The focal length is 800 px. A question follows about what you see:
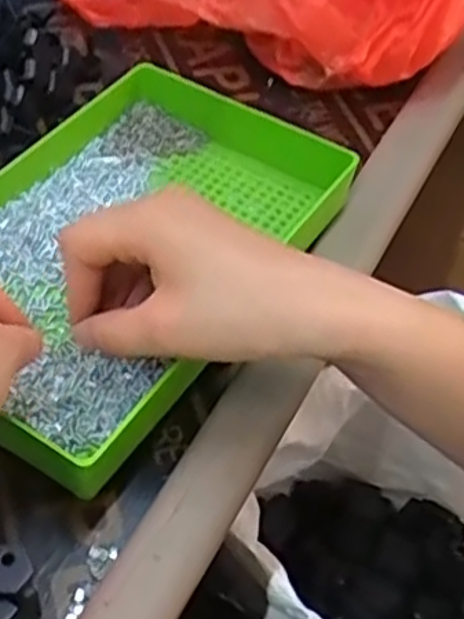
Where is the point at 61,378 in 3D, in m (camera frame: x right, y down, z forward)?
(-0.079, 0.032, 0.363)

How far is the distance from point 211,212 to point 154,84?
7.22 inches

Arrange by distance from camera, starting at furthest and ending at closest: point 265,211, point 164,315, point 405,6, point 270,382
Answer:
point 405,6
point 265,211
point 270,382
point 164,315

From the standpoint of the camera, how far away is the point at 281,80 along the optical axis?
1.826 ft

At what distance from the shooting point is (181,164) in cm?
48.1

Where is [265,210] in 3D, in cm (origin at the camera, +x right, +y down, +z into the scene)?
(1.7, -5.3, 46.4)

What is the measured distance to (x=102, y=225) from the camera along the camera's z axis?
0.328 m

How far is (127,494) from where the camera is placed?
0.347m

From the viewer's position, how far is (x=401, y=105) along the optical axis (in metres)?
0.535

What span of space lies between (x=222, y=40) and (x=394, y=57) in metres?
0.115

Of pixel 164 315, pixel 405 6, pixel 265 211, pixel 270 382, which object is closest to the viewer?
pixel 164 315

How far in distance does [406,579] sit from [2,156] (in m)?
0.636

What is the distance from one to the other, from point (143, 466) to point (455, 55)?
13.41 inches

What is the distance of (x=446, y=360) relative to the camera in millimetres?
331

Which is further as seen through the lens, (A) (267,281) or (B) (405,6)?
(B) (405,6)

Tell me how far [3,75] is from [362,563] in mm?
649

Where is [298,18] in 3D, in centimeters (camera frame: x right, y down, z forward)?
(3.9, -17.5, 53.0)

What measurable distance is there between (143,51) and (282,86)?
99 mm

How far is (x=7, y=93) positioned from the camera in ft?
1.611

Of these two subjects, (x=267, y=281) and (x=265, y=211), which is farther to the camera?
(x=265, y=211)

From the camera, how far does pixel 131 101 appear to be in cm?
49.7

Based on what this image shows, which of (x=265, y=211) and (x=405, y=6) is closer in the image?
(x=265, y=211)

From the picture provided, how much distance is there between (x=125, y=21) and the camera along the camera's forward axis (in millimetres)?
573
